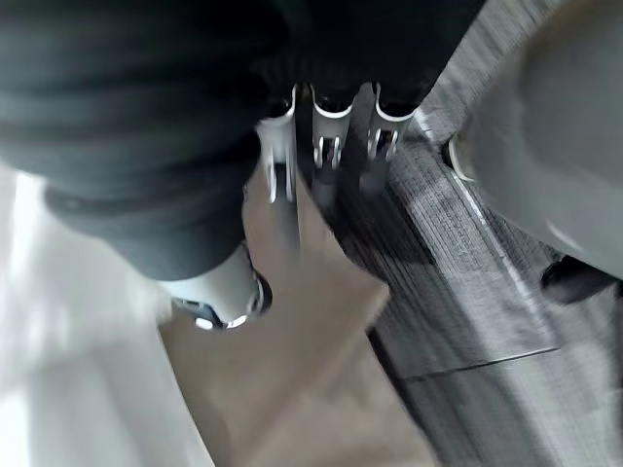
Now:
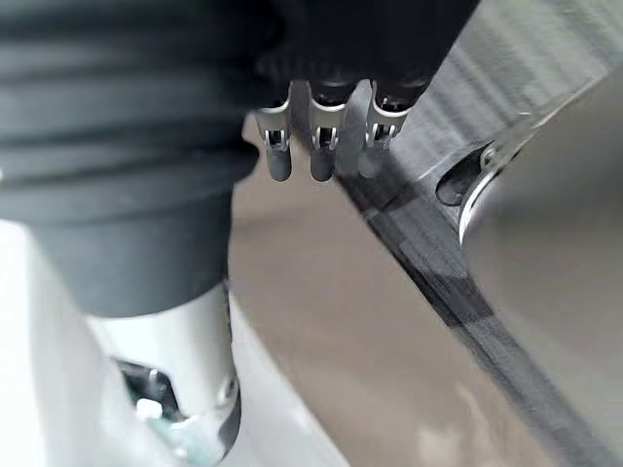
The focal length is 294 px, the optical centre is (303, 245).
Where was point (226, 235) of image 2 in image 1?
on the gripper
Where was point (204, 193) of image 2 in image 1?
on the gripper
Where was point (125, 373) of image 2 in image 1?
on the gripper
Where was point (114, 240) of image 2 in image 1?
moved
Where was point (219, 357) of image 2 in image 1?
on the gripper
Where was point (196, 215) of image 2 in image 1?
on the gripper
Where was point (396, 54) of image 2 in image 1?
on the gripper
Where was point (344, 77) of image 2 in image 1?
on the gripper
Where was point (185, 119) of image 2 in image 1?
on the gripper
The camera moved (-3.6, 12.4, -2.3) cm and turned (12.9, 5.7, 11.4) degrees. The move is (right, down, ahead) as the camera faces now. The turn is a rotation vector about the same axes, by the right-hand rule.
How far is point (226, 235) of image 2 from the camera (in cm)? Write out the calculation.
Same point in image 1: it moves with the camera, so can't triangulate
Estimated depth ~ 7.0 cm
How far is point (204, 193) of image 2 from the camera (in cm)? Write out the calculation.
Same point in image 1: it moves with the camera, so can't triangulate
Estimated depth ~ 5.8 cm
